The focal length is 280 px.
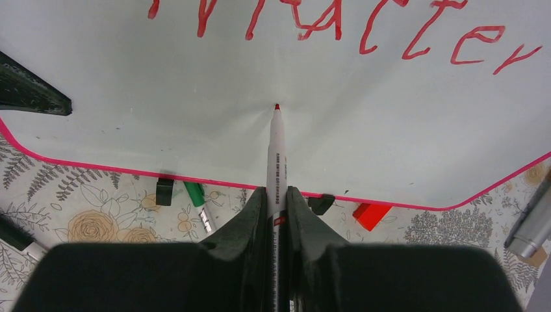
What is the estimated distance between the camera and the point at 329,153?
0.739ft

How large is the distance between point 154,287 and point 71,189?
271 mm

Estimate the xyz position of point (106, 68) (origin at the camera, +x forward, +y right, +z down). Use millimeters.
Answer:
(154, -95, -50)

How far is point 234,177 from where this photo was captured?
0.818 feet

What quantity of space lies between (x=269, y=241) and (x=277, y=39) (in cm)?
10.1

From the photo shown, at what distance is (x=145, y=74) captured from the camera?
0.159 meters

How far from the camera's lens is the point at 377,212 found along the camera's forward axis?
1.069ft

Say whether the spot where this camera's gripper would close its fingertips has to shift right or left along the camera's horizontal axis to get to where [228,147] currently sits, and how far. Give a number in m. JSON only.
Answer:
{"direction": "left", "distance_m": 0.037}

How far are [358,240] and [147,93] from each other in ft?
0.929

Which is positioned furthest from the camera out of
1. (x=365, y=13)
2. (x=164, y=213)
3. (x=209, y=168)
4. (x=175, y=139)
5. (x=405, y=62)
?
(x=164, y=213)

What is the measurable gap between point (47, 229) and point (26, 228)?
0.014 meters

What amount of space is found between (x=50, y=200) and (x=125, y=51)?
0.176 m

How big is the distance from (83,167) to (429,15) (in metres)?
0.265

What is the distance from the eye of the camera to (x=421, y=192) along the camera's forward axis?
28.3cm

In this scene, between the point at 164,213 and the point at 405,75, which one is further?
the point at 164,213

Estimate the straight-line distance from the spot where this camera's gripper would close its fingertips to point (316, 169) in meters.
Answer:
0.100

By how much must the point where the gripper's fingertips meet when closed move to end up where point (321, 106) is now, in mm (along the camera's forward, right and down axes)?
(35, 29, -53)

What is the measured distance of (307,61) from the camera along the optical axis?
0.513 feet

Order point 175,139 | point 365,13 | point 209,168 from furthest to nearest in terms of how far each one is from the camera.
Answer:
point 209,168 → point 175,139 → point 365,13

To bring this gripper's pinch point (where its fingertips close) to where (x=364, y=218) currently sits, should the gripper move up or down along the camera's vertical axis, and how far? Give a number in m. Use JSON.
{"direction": "down", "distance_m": 0.051}

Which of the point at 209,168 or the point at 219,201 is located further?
the point at 219,201

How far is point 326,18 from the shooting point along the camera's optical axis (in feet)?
0.449

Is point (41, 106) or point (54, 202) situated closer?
point (41, 106)

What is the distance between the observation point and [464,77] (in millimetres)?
169

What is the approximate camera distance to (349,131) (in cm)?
20.6

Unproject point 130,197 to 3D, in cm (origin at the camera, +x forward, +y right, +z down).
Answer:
(25.9, -13.7, 3.6)

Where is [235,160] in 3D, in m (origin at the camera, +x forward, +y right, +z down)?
(0.228, -0.035, 0.001)
